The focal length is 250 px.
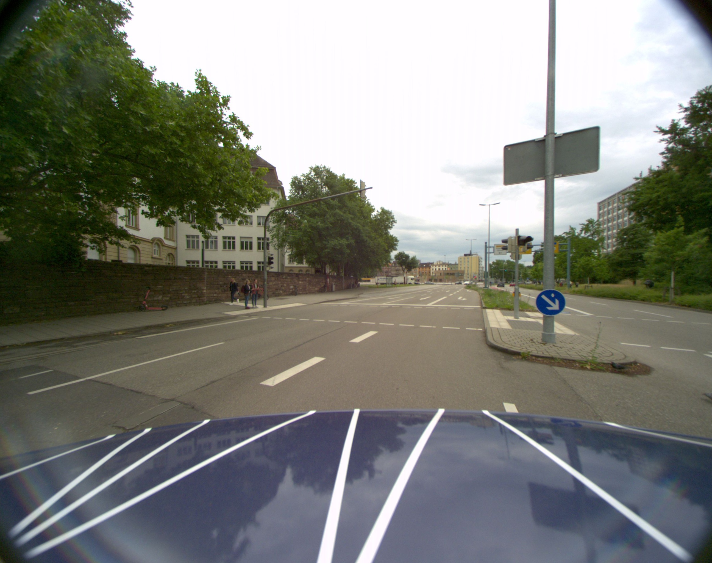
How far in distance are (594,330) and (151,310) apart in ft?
60.0

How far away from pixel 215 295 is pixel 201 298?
101 centimetres

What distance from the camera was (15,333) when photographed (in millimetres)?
7812

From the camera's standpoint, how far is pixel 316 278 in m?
30.2

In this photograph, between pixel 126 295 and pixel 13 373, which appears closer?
pixel 13 373

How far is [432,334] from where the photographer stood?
7646 millimetres

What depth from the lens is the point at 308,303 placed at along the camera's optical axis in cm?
1830

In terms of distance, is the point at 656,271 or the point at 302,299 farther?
the point at 656,271

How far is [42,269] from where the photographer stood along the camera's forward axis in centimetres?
910

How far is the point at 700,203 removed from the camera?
71.3ft

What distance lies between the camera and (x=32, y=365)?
544cm

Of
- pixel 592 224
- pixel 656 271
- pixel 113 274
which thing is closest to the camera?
pixel 113 274

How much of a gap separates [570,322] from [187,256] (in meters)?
40.2

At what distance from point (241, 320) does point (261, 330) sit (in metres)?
3.13

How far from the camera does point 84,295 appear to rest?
1017 centimetres

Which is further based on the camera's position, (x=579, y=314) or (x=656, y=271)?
(x=656, y=271)

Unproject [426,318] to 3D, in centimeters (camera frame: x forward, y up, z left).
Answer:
(1074, -146, -298)

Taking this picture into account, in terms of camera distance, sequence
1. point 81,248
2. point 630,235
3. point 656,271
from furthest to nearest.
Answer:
point 630,235 → point 656,271 → point 81,248

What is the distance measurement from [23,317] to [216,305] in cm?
783

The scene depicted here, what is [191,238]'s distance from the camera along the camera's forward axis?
3444cm

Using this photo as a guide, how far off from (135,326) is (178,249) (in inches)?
1175

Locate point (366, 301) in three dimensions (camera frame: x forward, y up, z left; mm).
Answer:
(20200, -1390, -769)

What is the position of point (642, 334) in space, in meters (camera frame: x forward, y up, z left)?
(7.94, -1.58, -9.05)
